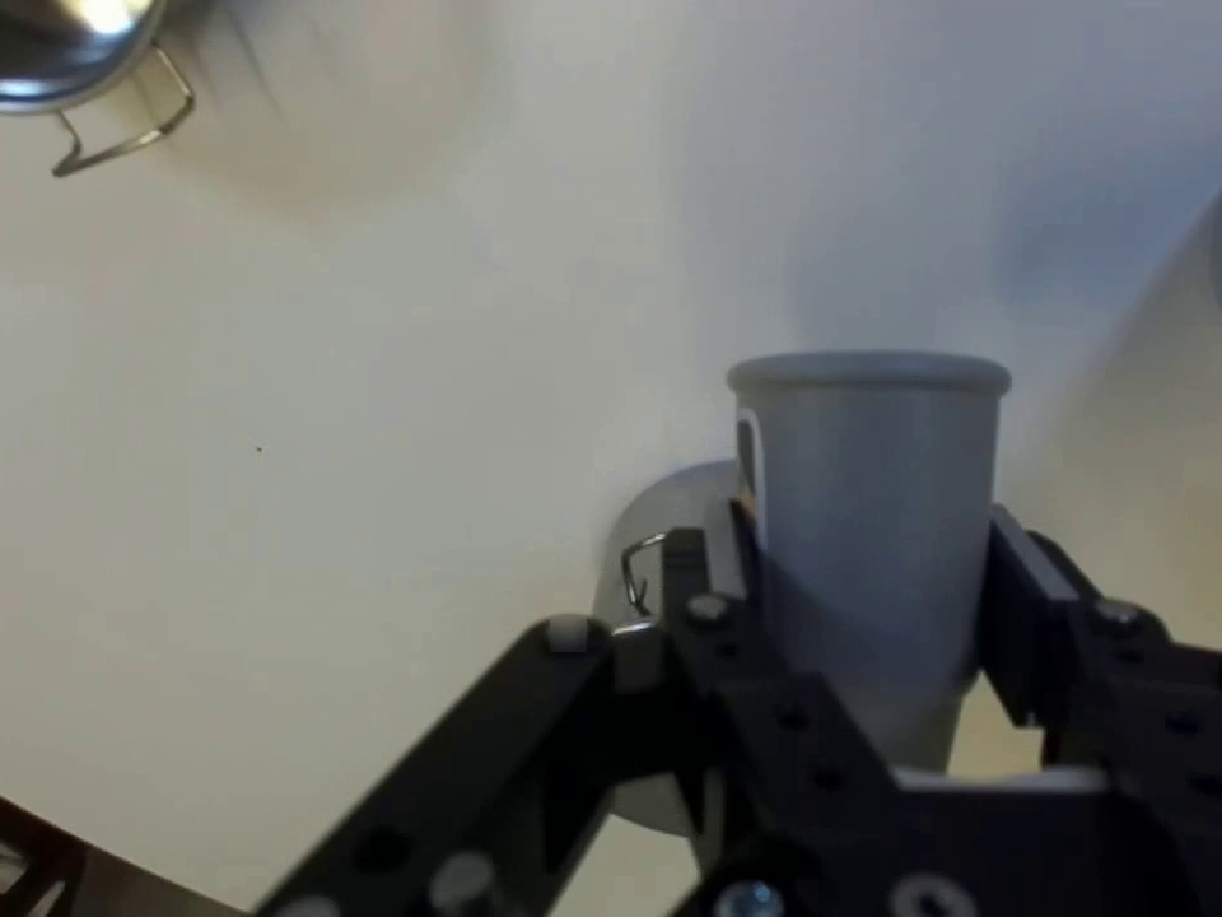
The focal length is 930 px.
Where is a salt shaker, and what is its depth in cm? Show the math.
Location: (873, 460)
Endpoints: (758, 537), (983, 567)
Apparent span = sqrt((983 - 758)**2 + (567 - 537)**2) = 227 px
Actual span ~ 3.7 cm
Depth = focal length * actual span / apparent span = 930 * 3.7 / 227 = 15.2 cm
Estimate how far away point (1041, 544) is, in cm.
15.2
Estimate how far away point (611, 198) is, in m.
0.226
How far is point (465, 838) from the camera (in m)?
0.087
